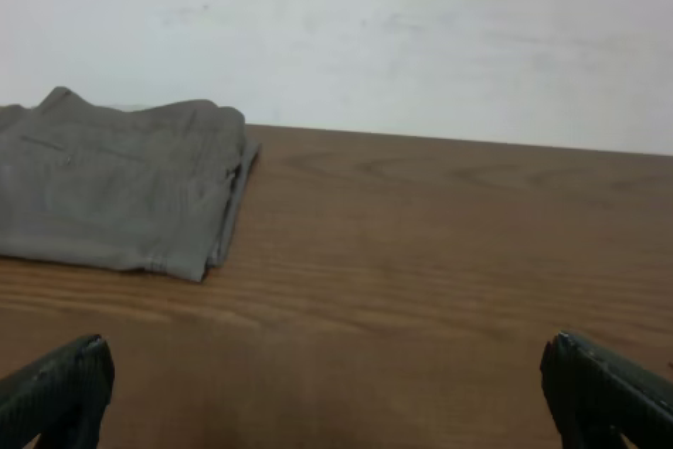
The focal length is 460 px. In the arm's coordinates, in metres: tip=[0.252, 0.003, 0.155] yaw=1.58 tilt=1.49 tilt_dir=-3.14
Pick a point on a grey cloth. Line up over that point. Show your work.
Grey cloth: pixel (75, 182)
Going straight down, the gripper lands: below the image
Error right in the image ≈ -0.214 m
Error up in the image ≈ 0.296 m
Image right, in the arm's axes = (cos(yaw), sin(yaw)) = (cos(1.58), sin(1.58)) = (-0.009, 1.000)
Image up, in the arm's axes = (-sin(yaw), cos(yaw)) = (-1.000, -0.009)
Move = error right · image right + error up · image up = -0.214 · (-0.009, 1.000) + 0.296 · (-1.000, -0.009) = (-0.294, -0.217) m
Target = tip + move = (0.252, 0.003) + (-0.294, -0.217) = (-0.042, -0.214) m
Distance to move = √((-0.294)² + (-0.217)²) = 0.365 m
Already lined up (within 0.02 m)? 0.365 ≥ 0.02, so no
